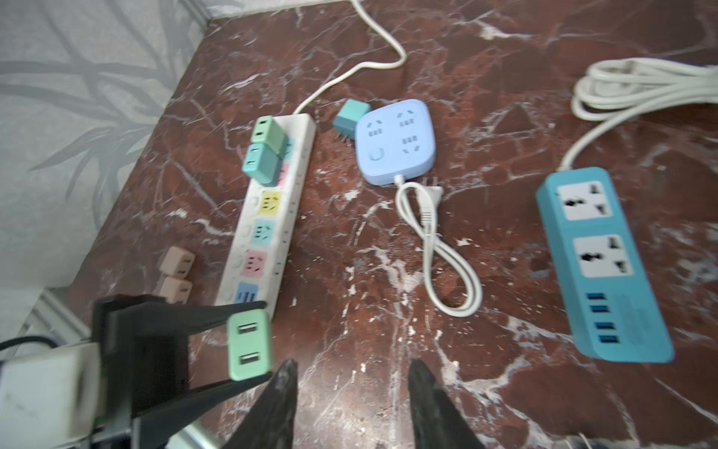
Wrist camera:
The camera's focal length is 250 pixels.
What's the spatial distance between pixel 94,244 and the teal power strip located at 603,264? Answer in a sentence.
=> The teal power strip located at 603,264 lies at a distance from pixel 94,244 of about 0.832 m.
Can you tell how far the teal power strip located at 603,264 is from the camera? Answer in a sentence.
=> The camera sees the teal power strip located at 603,264 at a depth of 0.219 m.
Depth to pixel 344,252, please. Tell me briefly.
=> Looking through the camera, pixel 344,252 is about 0.338 m away.
